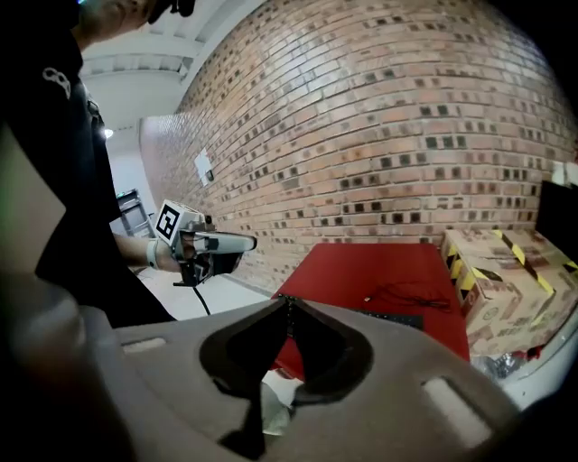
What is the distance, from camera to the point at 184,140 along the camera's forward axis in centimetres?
114.6

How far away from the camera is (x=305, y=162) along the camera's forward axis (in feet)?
2.096

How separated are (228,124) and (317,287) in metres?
1.142

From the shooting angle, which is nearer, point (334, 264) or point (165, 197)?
point (334, 264)

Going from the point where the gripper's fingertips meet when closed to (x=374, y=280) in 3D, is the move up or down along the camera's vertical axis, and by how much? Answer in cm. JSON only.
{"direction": "down", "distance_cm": 11.7}

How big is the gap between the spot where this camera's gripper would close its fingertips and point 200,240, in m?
0.182

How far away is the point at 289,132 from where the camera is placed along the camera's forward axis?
1.978ft

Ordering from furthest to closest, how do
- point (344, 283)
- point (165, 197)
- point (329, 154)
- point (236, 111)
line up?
point (165, 197) → point (236, 111) → point (329, 154) → point (344, 283)

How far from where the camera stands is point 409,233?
50.6cm

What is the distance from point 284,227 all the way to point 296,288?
1.580 ft

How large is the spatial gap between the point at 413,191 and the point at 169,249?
79.3 cm

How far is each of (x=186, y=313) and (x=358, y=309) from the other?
8.015ft

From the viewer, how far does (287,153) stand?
0.666 metres

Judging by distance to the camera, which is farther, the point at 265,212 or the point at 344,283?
the point at 265,212

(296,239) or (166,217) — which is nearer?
(166,217)

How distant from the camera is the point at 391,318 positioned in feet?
0.884

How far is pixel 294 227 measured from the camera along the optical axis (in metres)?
0.864

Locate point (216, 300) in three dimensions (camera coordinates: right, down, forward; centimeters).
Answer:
(-110.0, 103.6, 176.7)

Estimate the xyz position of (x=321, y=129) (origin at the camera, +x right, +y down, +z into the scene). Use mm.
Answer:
(145, -463, 523)

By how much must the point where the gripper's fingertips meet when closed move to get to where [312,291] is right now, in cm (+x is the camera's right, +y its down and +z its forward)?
(9.1, 16.3, 36.3)

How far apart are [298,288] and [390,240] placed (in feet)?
1.612

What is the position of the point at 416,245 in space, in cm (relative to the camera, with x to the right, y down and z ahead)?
(57.4, 6.4, 48.4)

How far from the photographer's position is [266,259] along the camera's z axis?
119.6 cm

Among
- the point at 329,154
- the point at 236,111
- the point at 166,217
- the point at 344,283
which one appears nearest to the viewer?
the point at 166,217

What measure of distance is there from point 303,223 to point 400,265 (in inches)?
21.30

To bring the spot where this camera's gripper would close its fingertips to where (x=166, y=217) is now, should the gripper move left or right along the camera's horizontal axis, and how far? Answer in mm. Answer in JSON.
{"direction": "left", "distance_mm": 223}

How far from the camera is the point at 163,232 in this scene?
0.204m
